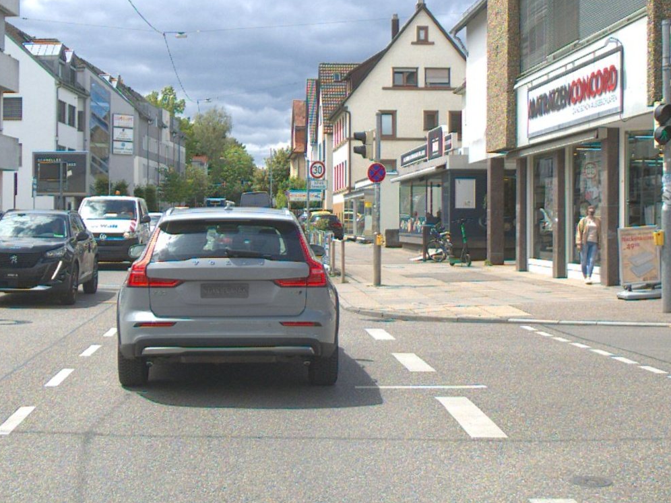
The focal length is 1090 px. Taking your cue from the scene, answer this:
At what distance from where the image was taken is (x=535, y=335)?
1334cm

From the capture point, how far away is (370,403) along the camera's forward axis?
27.6 ft

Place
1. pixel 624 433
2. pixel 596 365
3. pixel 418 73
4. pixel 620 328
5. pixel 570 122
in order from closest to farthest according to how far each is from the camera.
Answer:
pixel 624 433
pixel 596 365
pixel 620 328
pixel 570 122
pixel 418 73

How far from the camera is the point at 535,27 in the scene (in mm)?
25192

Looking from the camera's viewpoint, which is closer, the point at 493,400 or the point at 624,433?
the point at 624,433

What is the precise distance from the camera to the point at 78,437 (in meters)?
7.02

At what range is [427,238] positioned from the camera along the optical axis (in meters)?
34.7

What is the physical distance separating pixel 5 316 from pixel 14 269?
2.31 meters

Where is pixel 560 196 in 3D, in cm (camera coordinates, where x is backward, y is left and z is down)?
(-2437, -496, -117)

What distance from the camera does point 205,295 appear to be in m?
8.27

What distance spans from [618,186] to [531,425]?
14203 mm

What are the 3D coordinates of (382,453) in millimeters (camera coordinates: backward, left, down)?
(-6792, -289, 1185)

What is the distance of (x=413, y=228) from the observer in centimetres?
4153

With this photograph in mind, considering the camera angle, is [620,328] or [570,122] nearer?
[620,328]

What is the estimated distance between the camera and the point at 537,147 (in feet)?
82.9

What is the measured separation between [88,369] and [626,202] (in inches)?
534

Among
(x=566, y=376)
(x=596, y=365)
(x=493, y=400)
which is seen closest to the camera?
(x=493, y=400)

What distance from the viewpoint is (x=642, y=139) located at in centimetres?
2254

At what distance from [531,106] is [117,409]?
1859cm

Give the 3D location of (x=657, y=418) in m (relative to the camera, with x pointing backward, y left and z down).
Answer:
(-7.86, -2.25, 1.11)

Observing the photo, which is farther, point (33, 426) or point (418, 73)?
point (418, 73)

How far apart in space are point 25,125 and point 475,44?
144 ft

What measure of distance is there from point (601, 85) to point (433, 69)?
1846 inches
